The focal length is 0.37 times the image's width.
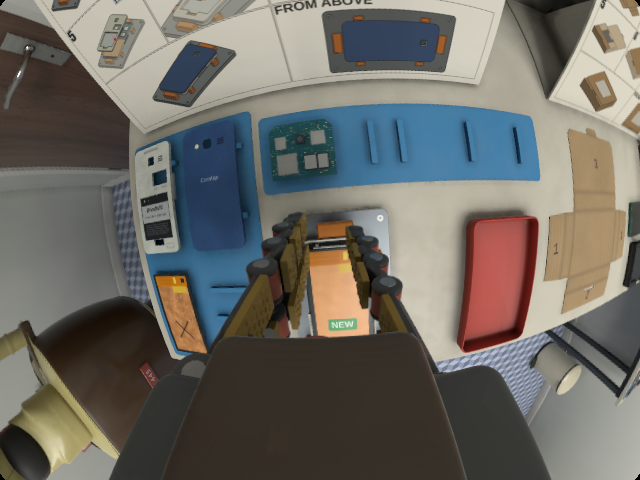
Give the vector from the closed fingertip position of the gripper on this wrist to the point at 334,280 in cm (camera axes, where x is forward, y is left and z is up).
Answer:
(5.9, -0.9, -3.3)

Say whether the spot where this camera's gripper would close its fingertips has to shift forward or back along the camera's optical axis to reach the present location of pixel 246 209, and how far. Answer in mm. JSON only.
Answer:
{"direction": "forward", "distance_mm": 75}

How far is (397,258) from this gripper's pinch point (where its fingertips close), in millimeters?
104

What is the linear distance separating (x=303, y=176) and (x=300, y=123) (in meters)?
0.05

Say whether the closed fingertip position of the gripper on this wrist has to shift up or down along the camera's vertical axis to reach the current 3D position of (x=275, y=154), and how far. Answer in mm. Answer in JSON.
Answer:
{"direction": "up", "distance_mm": 91}

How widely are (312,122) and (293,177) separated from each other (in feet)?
0.19

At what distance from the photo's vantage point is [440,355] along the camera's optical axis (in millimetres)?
255

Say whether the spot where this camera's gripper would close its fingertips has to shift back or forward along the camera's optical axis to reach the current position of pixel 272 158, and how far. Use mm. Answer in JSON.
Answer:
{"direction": "forward", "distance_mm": 55}

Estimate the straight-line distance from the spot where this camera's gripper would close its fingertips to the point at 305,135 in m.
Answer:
0.12

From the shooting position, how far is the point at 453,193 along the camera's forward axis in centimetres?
22.1

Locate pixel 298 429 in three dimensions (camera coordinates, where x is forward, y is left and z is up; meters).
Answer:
(0.019, 0.002, -0.020)

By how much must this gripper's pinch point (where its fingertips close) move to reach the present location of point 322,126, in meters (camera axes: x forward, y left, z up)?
(0.045, 0.003, 0.116)

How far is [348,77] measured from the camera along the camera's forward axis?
0.20m

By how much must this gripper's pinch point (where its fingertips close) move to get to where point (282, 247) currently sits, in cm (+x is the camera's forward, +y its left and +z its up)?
(-4.8, 2.4, 0.2)

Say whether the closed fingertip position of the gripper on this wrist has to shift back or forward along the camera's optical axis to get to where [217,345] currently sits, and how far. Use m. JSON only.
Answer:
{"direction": "back", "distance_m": 0.138}

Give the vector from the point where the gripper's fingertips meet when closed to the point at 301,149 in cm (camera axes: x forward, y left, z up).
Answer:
(5.1, 2.3, 9.4)

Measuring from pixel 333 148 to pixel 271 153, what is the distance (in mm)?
61

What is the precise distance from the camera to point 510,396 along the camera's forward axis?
0.03 m

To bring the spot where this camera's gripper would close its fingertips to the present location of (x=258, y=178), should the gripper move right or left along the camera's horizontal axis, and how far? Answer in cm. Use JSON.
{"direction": "left", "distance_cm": 6.9}

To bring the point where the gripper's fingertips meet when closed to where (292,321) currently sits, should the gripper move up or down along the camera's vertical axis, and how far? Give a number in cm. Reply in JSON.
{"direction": "down", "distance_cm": 3.8}
